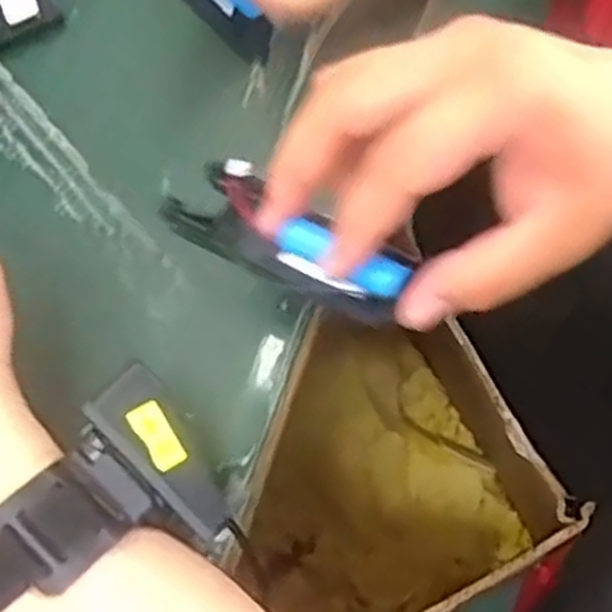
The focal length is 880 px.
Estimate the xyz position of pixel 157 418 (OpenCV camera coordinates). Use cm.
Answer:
(-5.5, 4.2, 33.3)

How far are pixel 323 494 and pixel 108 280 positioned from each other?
2.146ft

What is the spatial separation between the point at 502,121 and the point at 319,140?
0.217 feet

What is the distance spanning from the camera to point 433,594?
985 millimetres

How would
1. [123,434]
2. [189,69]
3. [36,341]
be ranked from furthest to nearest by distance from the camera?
[189,69] → [36,341] → [123,434]

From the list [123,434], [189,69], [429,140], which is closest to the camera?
[429,140]

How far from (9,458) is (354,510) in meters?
0.745

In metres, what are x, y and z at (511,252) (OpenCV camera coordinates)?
(0.073, -0.019, 0.308)

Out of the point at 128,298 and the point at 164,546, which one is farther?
the point at 128,298

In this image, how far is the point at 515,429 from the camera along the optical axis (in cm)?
54.8

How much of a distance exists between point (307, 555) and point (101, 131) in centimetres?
67.8

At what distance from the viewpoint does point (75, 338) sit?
0.402 m

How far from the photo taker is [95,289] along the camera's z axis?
1.346 ft

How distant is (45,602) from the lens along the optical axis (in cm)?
29.1

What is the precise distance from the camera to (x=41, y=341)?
15.88 inches

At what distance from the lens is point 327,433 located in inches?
39.95

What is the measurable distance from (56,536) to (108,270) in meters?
0.150

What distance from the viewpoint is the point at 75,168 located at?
43.0cm

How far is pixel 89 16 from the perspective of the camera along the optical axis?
18.18 inches

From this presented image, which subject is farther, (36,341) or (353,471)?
(353,471)

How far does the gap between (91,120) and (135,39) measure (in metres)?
0.050

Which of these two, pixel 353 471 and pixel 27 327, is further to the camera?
pixel 353 471

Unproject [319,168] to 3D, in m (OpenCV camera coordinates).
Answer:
(0.006, -0.049, 0.322)
